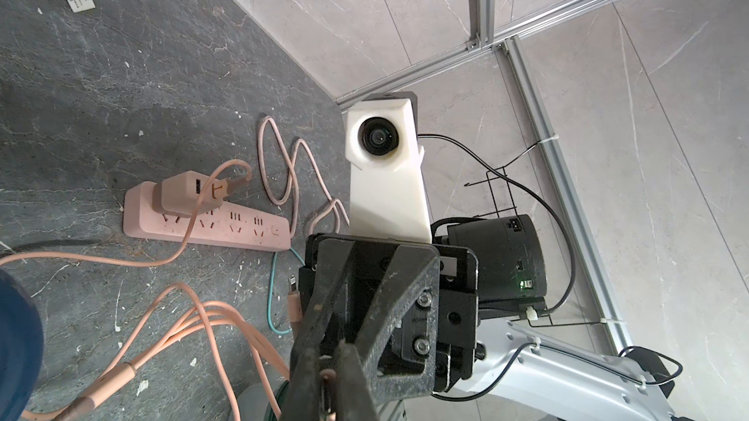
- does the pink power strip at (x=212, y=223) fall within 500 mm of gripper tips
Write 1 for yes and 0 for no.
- 1
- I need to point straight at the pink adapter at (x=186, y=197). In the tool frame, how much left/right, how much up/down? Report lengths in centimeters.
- Left: 11.7 cm / down: 3.4 cm.
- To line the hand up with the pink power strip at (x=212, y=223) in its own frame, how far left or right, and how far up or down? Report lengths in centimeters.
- Left: 12.3 cm / down: 9.0 cm.
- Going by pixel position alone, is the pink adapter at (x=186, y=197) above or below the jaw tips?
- Above.
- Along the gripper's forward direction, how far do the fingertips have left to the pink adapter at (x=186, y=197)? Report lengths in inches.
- About 6.6 in.
